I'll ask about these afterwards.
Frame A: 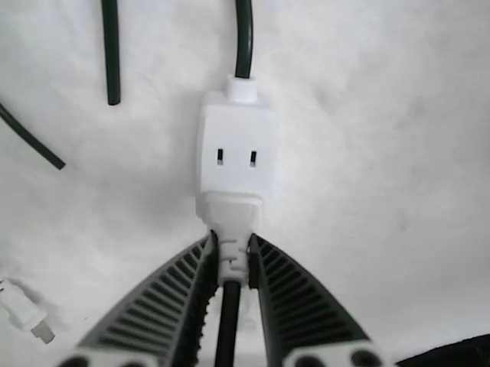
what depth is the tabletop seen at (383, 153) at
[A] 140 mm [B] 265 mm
[A] 140 mm
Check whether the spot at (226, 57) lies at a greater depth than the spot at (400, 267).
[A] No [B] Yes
[A] No
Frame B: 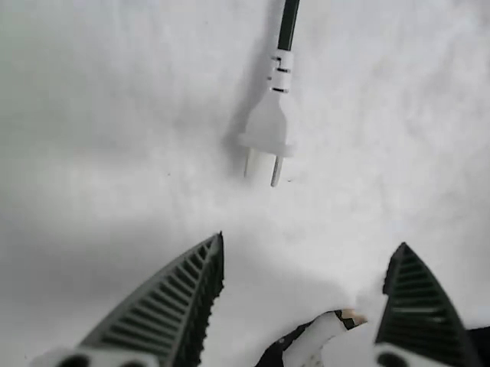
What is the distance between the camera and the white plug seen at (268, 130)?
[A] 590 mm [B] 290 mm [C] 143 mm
[C] 143 mm
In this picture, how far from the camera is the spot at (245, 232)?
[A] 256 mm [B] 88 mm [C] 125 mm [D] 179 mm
[D] 179 mm
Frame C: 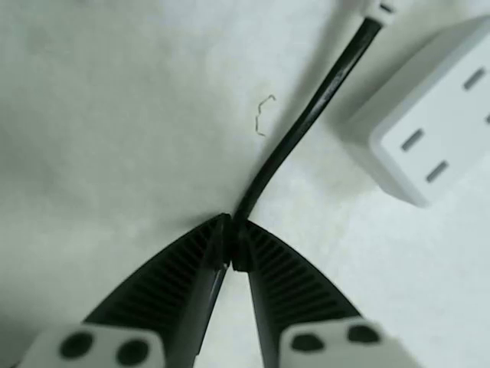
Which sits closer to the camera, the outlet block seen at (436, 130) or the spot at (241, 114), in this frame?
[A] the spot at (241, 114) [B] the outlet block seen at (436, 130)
[B] the outlet block seen at (436, 130)
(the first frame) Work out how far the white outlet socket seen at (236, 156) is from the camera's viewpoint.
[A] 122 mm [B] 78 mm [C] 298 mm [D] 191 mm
[A] 122 mm
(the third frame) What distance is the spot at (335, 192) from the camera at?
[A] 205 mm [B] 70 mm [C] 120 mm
[C] 120 mm
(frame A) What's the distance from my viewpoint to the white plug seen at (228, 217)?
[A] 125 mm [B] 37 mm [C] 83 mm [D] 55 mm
[A] 125 mm
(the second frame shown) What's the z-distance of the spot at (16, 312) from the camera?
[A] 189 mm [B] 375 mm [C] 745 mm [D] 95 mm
[A] 189 mm
